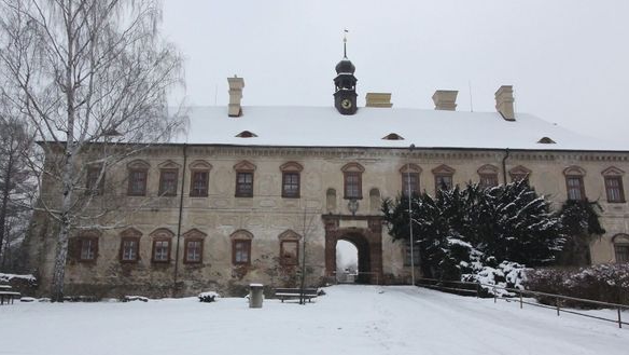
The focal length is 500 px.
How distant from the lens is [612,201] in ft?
89.9

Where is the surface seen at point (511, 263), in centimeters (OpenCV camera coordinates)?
(783, 343, 1961)

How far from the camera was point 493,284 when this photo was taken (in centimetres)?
1890

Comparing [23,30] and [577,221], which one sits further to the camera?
[577,221]

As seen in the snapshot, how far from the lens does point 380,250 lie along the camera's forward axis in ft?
88.2

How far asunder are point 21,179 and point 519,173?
26.3m

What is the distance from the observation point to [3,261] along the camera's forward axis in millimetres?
37100

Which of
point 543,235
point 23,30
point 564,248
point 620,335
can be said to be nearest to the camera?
point 620,335

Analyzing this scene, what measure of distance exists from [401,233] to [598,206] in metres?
11.4

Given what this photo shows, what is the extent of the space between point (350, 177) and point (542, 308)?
13.8 metres

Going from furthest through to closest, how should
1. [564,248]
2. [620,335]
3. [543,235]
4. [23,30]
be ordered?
[564,248] → [543,235] → [23,30] → [620,335]

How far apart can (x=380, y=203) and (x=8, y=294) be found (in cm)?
1762

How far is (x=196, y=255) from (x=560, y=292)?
18125 millimetres

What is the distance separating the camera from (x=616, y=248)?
87.8 feet

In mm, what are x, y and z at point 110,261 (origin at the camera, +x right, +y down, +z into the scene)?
(-10915, 4495, 26884)

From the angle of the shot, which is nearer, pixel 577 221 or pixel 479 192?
pixel 479 192

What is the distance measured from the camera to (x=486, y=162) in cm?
2795

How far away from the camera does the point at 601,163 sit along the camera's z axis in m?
27.9

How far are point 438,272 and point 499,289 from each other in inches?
171

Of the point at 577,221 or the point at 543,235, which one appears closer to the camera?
the point at 543,235

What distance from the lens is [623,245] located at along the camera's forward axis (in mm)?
26829

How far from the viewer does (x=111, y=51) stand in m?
18.9

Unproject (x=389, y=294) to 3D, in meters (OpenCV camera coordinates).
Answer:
(3.16, 4.90, 20.89)
